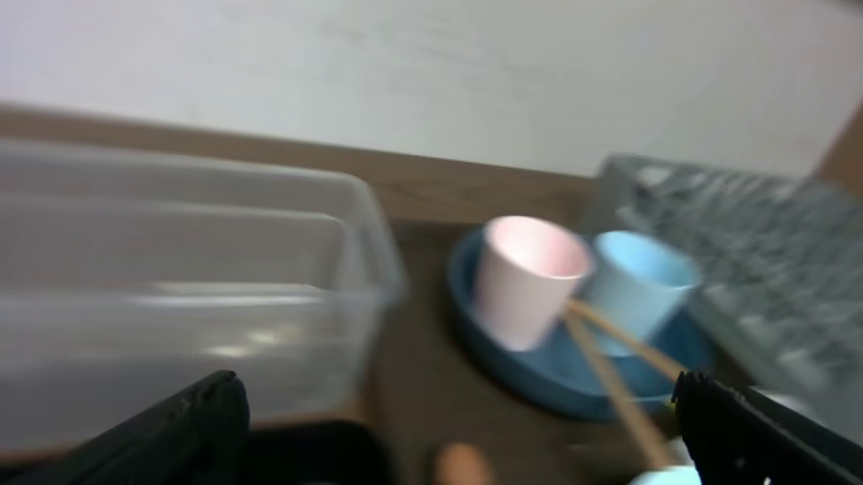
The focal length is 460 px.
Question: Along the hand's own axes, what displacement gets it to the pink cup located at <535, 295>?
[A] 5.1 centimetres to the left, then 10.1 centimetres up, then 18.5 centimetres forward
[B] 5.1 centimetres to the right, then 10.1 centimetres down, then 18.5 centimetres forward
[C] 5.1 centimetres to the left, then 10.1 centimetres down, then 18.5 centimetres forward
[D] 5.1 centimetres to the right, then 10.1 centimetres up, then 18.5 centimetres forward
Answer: B

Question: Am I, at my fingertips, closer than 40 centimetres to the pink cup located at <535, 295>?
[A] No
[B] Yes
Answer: B

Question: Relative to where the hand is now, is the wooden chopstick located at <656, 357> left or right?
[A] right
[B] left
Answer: A

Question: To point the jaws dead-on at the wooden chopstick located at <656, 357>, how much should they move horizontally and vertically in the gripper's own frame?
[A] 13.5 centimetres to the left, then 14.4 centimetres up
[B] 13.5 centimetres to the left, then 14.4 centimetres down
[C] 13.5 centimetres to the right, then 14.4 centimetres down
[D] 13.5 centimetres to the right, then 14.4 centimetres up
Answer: C

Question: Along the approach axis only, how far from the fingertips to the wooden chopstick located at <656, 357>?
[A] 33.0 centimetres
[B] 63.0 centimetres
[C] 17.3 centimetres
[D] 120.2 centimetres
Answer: C

